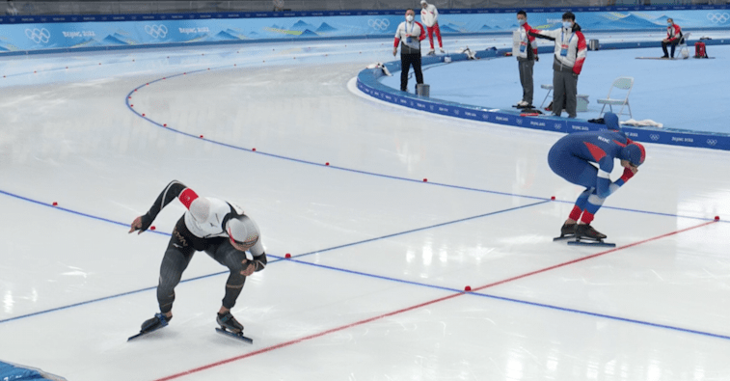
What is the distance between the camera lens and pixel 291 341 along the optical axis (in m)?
4.47

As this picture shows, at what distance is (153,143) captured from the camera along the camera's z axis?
10.6 metres

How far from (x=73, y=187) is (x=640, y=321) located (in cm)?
551

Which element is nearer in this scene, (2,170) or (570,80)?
(2,170)

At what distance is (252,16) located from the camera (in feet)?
96.6

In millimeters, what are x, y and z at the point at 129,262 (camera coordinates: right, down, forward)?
(-1573, 483, 5813)

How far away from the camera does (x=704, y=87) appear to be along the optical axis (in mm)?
15324

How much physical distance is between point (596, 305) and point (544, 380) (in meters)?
1.16

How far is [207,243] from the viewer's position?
446 cm

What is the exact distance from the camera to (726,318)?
4.75 metres

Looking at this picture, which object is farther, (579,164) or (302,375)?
(579,164)

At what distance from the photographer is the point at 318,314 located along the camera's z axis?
4862mm

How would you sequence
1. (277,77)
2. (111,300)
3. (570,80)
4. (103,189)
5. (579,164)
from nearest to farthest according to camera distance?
(111,300) < (579,164) < (103,189) < (570,80) < (277,77)

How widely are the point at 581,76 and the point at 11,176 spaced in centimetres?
1200

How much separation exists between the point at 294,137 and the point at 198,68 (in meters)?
10.6

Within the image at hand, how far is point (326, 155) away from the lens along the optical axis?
9.79 meters

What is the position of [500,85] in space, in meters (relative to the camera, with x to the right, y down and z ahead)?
(2.53, -1.97, 16.33)

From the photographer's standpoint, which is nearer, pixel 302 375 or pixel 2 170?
pixel 302 375

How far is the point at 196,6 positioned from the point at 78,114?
18000 millimetres

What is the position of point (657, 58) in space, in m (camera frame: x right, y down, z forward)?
(7.25, -3.28, 21.68)

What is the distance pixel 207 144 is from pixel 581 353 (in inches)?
279

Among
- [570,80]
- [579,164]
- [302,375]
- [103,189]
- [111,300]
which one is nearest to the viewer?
[302,375]

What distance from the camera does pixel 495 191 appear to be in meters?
7.96
